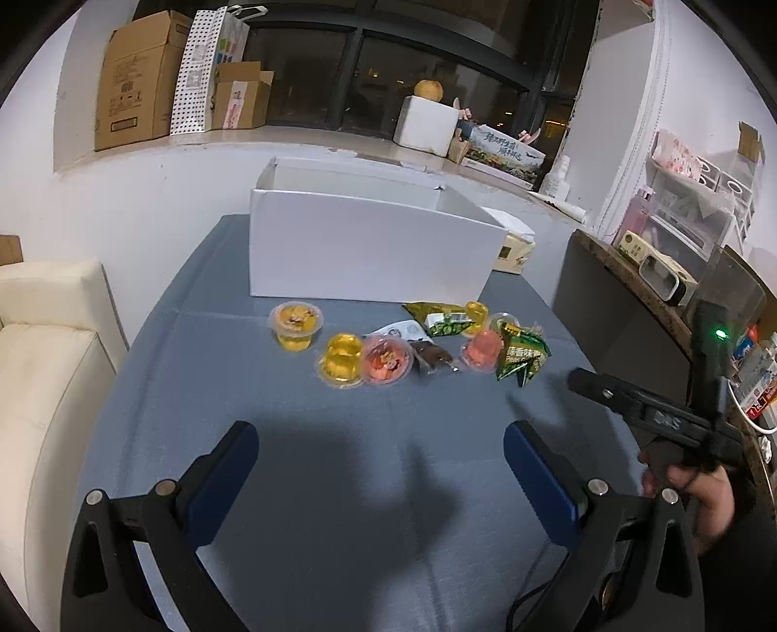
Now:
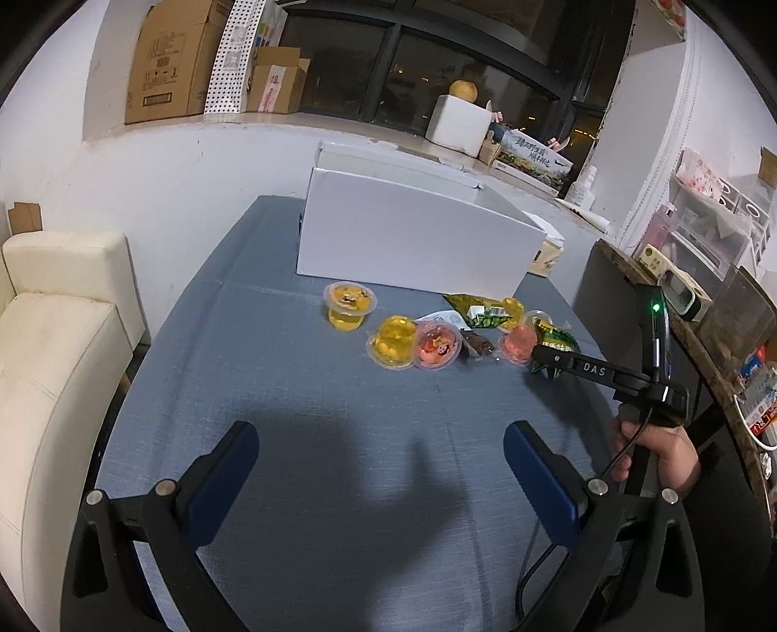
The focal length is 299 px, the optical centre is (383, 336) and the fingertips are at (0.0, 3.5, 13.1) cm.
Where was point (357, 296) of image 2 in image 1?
[303, 316]
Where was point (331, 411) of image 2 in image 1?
[288, 432]
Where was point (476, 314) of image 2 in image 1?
[434, 322]
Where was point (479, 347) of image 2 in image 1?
[433, 359]
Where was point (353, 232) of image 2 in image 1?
[300, 250]
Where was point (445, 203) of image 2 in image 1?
[398, 211]
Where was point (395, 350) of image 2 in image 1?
[343, 368]
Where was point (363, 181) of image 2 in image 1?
[308, 197]
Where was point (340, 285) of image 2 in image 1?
[287, 305]
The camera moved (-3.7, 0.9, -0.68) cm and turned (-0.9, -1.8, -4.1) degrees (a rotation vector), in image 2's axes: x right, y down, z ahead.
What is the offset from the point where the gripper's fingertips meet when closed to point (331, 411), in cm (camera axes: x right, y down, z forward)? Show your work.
In image 1: (288, 432)
Lens distortion: too large to triangulate
Depth: about 20.7 cm
Right of the camera = (x - centre x) * depth / focal length = (331 - 383) * 20.7 / 299 = -3.6 cm
Down from the camera = (y - centre y) * depth / focal length = (411 - 336) * 20.7 / 299 = 5.2 cm
Offset = (right, down, depth) - fingertips = (-3.6, 5.2, 20.7) - (0.0, 3.5, 13.1) = (-3.6, 1.7, 7.6) cm
Between the fingers? no
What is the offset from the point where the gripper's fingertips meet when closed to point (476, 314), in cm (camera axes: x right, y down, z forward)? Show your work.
In image 1: (434, 322)
Lens distortion: too large to triangulate
Depth: about 32.0 cm
Right of the camera: about 10.4 cm
Down from the camera: about -2.5 cm
Offset = (right, down, depth) - fingertips = (10.4, -2.5, 32.0) - (0.0, 3.5, 13.1) = (10.4, -6.0, 18.9) cm
Between the fingers? no
